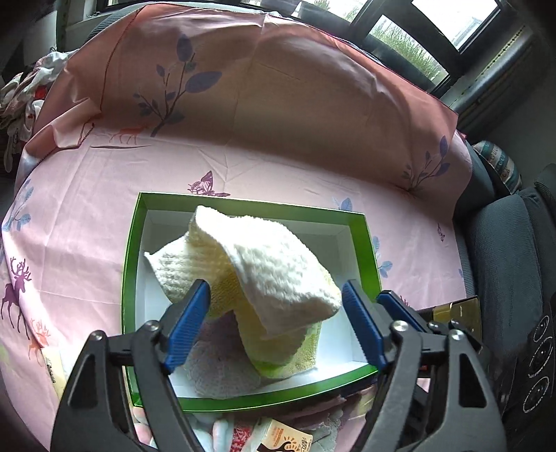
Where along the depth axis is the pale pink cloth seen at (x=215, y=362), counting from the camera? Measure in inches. 6.4
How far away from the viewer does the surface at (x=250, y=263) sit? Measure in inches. 4.7
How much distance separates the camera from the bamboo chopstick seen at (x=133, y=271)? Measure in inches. Not in frame
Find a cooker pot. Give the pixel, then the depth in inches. Not in the image
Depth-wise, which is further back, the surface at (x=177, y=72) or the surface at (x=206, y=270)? surface at (x=177, y=72)
